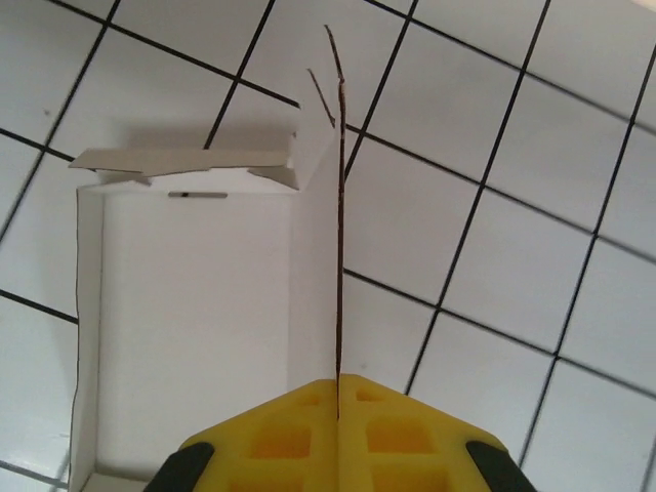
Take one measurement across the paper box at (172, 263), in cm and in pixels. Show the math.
Actual size ~ 17.8 cm
Endpoints: (78, 263), (338, 264)
Size in the image = sqrt((338 - 78)**2 + (264 - 263)**2) = 260 px
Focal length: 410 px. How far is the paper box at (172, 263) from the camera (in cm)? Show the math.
Depth = focal length * actual size / size in the image = 410 * 17.8 / 260 = 28.1 cm
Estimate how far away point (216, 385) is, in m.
0.278
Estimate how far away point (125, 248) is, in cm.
27.8
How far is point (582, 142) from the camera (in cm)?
32.0
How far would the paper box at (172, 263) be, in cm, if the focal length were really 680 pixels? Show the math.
Depth = focal length * actual size / size in the image = 680 * 17.8 / 260 = 46.6 cm
